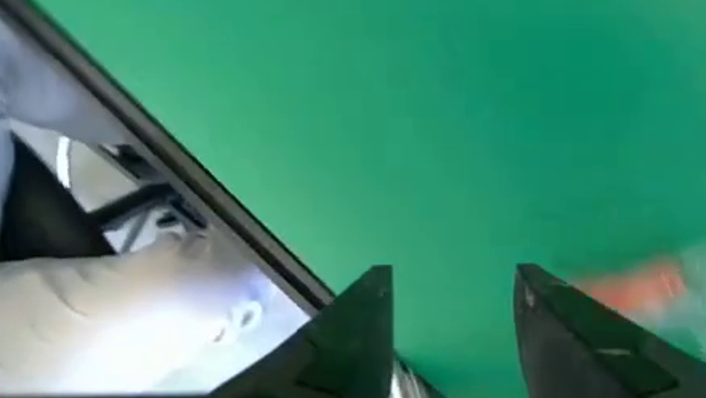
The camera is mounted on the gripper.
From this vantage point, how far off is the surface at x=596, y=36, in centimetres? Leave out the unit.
16.5

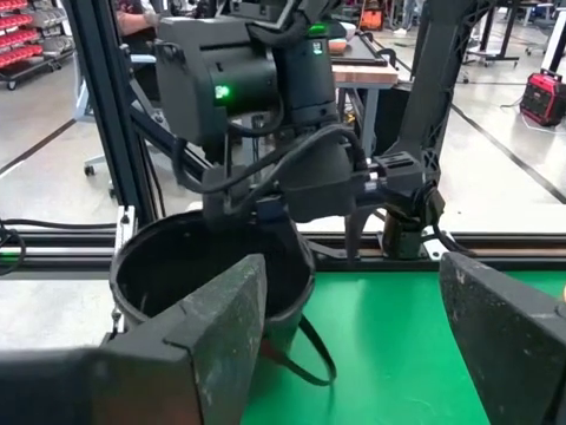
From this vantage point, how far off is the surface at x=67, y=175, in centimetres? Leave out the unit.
255.9

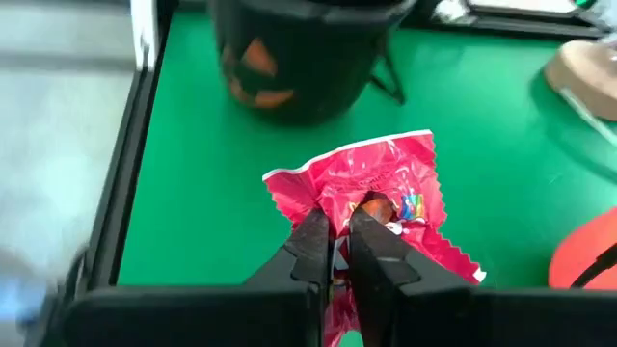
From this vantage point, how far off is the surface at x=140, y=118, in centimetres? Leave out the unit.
30.1

